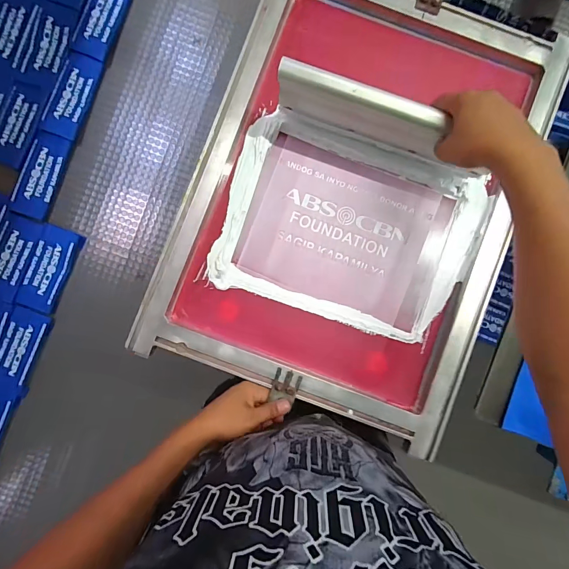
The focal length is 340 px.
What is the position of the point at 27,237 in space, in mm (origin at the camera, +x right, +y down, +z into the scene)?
(-1010, -188, 1348)

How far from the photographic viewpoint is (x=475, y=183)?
51.8 centimetres

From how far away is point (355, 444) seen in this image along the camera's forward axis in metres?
0.39

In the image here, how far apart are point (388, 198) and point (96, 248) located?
48.67 inches

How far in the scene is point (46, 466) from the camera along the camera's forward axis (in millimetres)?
1425

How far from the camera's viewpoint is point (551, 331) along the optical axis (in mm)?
288

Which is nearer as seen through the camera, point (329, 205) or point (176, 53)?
point (329, 205)

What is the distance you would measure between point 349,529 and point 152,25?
1690 mm

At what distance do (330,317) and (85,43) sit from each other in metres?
1.51

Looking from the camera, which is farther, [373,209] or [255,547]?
[373,209]

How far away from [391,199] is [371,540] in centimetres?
44.2

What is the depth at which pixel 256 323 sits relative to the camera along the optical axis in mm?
545

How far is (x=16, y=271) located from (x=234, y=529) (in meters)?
1.52

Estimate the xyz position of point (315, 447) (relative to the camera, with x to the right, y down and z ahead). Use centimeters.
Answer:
(3.2, 16.7, 35.6)

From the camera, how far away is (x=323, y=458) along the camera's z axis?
1.109ft

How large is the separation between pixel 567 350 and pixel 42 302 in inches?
62.78

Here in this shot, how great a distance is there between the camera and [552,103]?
50.3 centimetres

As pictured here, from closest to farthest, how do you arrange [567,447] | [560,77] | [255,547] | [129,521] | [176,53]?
[255,547], [567,447], [129,521], [560,77], [176,53]

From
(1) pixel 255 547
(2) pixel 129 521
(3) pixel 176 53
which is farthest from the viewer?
(3) pixel 176 53

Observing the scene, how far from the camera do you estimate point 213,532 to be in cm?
24.1

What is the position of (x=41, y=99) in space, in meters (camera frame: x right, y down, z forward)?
(-0.951, -0.731, 1.335)

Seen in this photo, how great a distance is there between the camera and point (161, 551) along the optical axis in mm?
231

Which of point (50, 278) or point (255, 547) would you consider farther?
point (50, 278)
